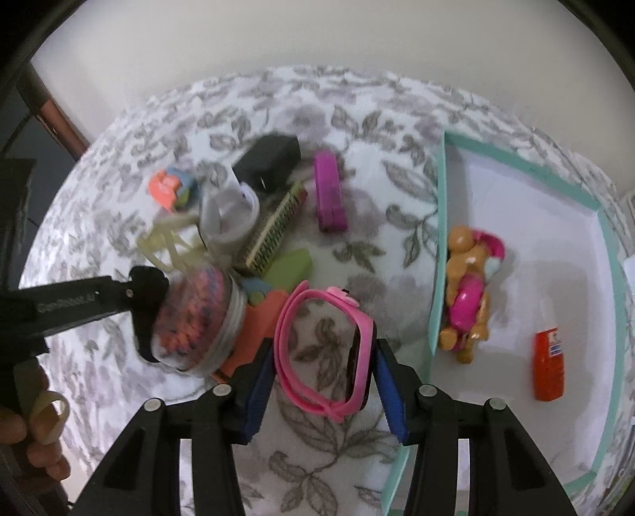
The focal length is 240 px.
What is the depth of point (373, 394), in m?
0.136
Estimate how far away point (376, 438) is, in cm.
12.5
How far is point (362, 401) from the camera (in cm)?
10.2
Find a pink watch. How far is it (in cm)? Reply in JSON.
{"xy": [312, 402], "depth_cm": 11.4}
